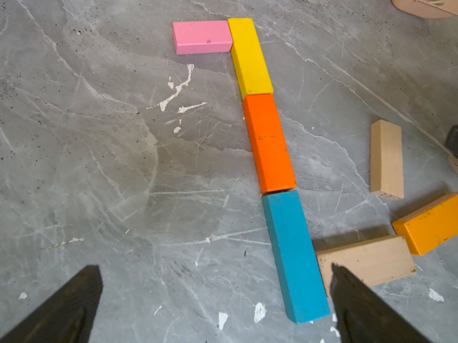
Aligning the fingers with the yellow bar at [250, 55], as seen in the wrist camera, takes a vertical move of six centimetres up.
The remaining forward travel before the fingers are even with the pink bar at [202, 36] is twenty centimetres.
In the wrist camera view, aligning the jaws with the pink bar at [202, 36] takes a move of one centimetre left and seven centimetres up.
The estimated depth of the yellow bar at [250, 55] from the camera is twenty-five centimetres.
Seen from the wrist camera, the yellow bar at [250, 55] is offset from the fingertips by four centimetres right.
